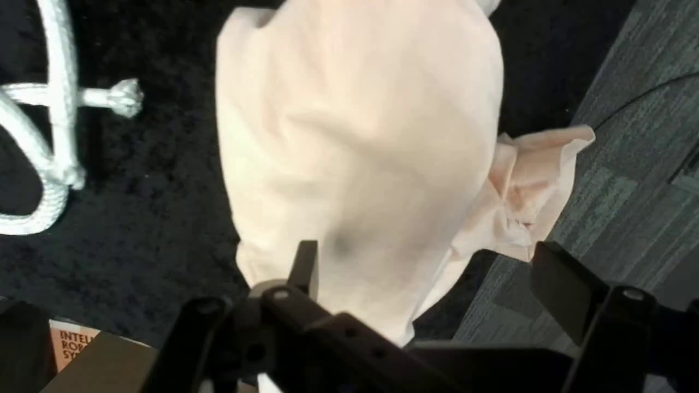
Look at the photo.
The camera is separated from pixel x=43, y=47 by 24.2 cm.
From pixel x=21, y=183 to pixel x=274, y=337 it is 27.7 cm.
Along the camera's viewing axis, pixel x=153, y=338 is 32.9 cm out.
The estimated depth of pixel x=667, y=298 from the camera is 133.4 cm.
The camera is separated from pixel x=317, y=232 by 17.9 cm.
